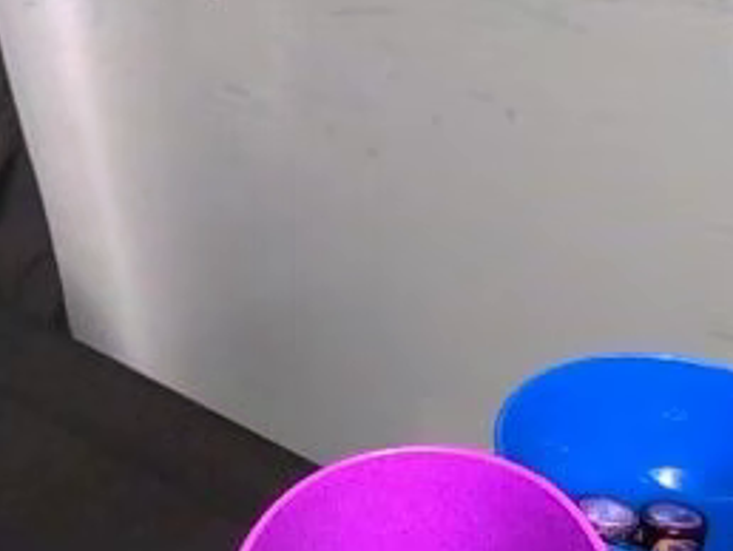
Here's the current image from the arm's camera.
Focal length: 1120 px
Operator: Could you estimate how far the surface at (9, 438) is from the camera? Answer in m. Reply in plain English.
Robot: The surface at (9, 438) is at a depth of 0.474 m.
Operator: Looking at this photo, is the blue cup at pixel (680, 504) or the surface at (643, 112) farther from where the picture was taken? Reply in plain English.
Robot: Between the blue cup at pixel (680, 504) and the surface at (643, 112), the object deeper in the scene is the surface at (643, 112).
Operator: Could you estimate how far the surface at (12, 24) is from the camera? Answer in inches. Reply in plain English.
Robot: The z-distance from the camera to the surface at (12, 24) is 38.1 in.
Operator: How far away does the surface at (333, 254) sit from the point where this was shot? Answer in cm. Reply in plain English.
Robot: The surface at (333, 254) lies at roughly 82.1 cm from the camera.
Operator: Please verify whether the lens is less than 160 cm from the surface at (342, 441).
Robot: yes
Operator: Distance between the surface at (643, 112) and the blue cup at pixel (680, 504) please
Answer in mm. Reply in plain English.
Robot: In the real scene, the surface at (643, 112) and the blue cup at pixel (680, 504) are separated by 408 mm, point to point.
